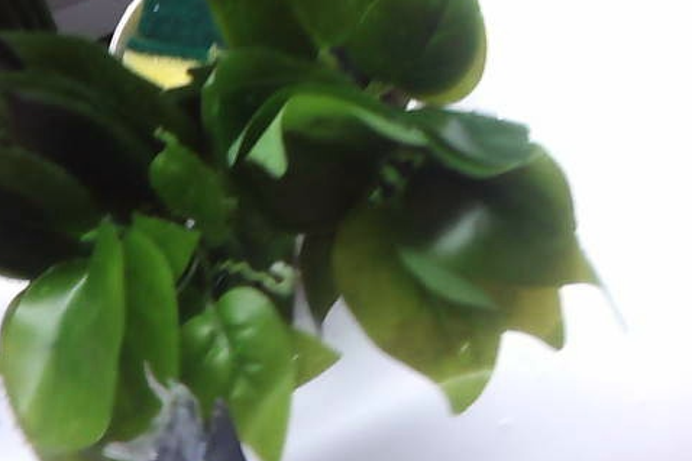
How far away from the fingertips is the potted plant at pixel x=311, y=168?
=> Around 10.0 cm to the potted plant at pixel x=311, y=168.
